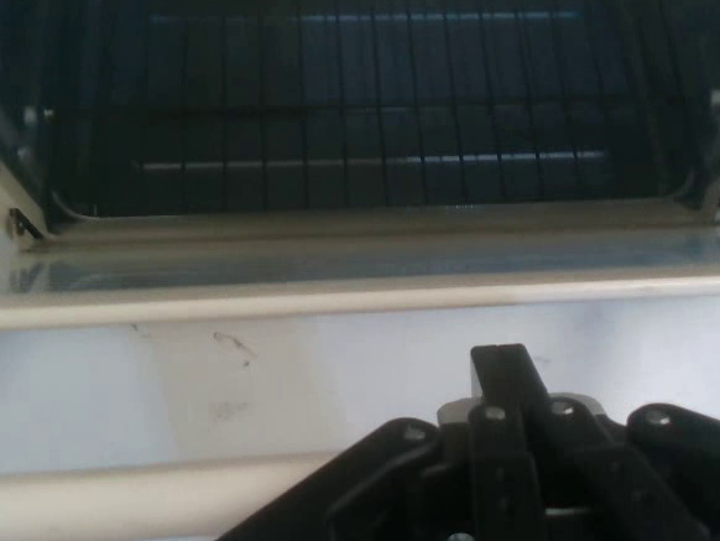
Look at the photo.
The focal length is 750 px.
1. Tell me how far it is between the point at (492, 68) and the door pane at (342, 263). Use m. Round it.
0.18 meters.
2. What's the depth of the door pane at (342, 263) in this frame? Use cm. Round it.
42 centimeters.
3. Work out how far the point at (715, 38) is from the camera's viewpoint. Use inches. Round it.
16 inches.
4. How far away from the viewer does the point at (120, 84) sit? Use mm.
469 millimeters.
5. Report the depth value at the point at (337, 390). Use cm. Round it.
42 centimeters.
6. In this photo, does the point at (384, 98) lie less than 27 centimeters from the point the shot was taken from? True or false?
False.
